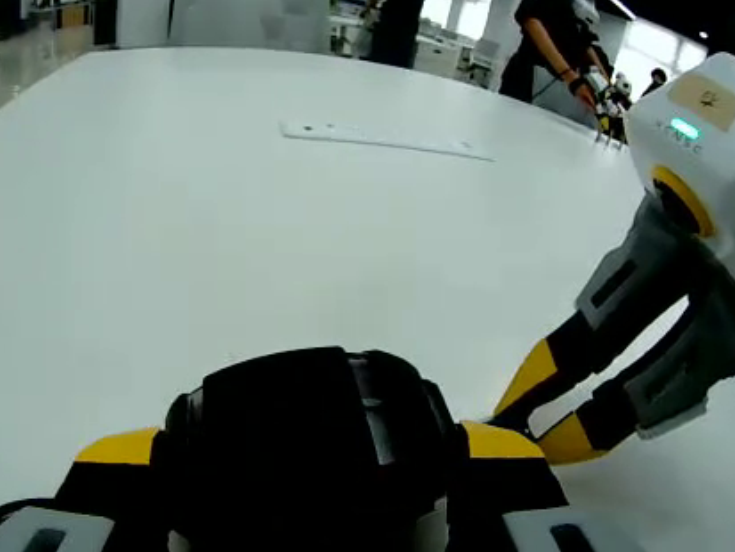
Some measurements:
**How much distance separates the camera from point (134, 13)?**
301.7 cm.

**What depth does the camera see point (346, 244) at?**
26.5 cm.

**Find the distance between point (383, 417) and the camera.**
8.6 cm.

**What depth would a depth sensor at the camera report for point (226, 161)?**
31.7 cm.

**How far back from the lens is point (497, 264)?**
29.9 cm.

